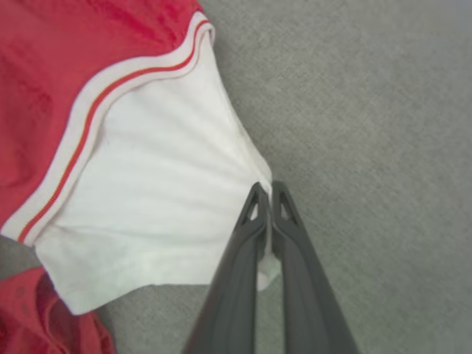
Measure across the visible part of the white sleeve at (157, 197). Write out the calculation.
True span ≈ 13.2 cm
Endpoints: (75, 313), (228, 98)
Apparent span = √((228 − 75)² + (313 − 98)²) = 264 px
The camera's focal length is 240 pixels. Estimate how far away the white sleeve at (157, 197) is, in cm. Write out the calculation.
Depth = focal length × true span ÷ apparent span = 240 × 13.2 ÷ 264 = 12.0 cm
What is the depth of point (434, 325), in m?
0.142
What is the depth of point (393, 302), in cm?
14.1
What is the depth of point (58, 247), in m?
0.119
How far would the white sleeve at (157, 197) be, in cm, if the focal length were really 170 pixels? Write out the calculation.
Depth = focal length × true span ÷ apparent span = 170 × 13.2 ÷ 264 = 8.5 cm
